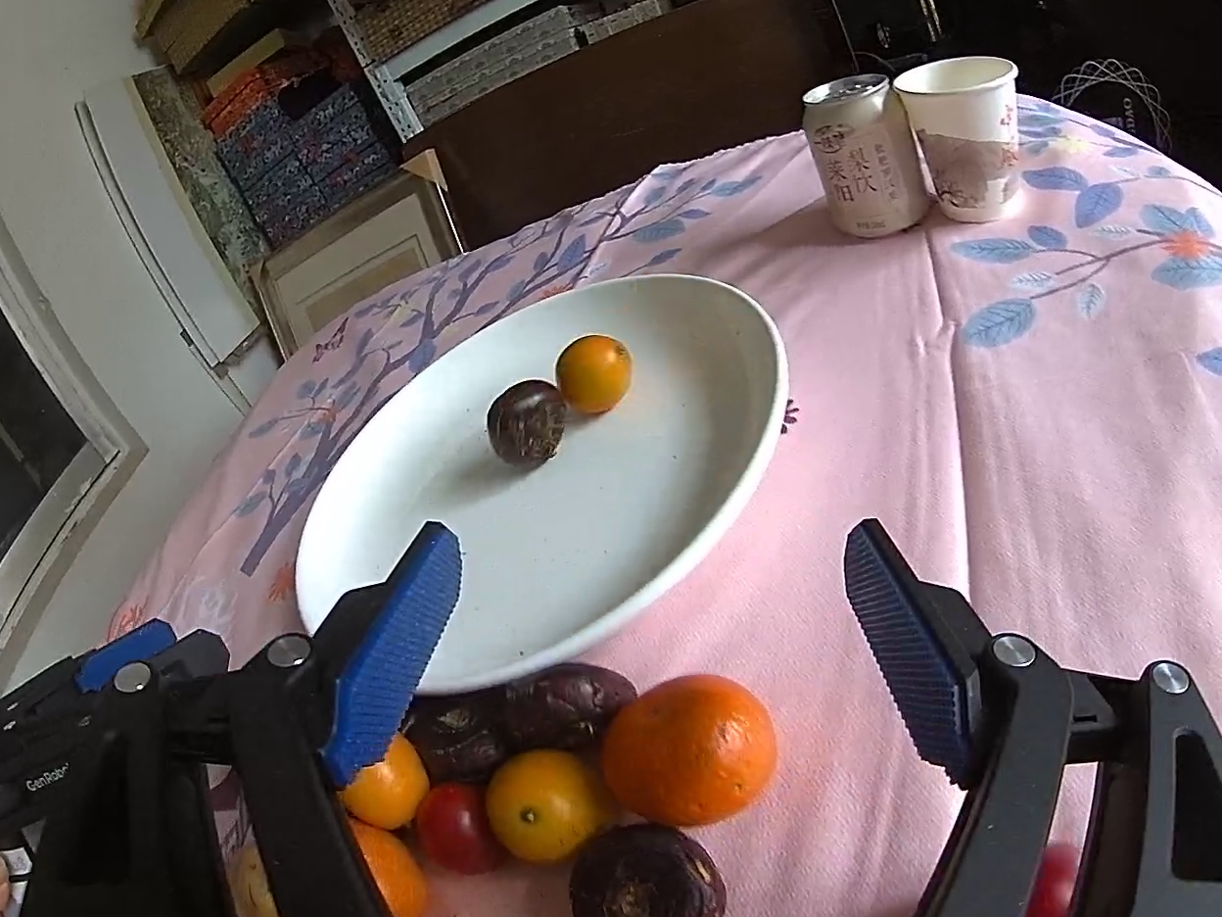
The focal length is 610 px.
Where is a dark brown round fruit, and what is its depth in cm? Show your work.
Location: (529, 412)
Edge pixels: (526, 381), (526, 465)
Size in pixels = 465 - 381 = 84 px
Physical size ~ 4.1 cm
Depth = focal length * physical size / size in pixels = 610 * 4.1 / 84 = 29.8 cm
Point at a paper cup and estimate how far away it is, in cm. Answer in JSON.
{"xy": [958, 103], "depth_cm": 25.8}
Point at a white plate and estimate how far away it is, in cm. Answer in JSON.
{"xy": [572, 545], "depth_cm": 23.7}
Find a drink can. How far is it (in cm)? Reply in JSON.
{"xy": [855, 125], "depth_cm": 30.1}
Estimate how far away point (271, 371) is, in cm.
140.3
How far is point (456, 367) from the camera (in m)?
0.363
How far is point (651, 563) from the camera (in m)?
0.211
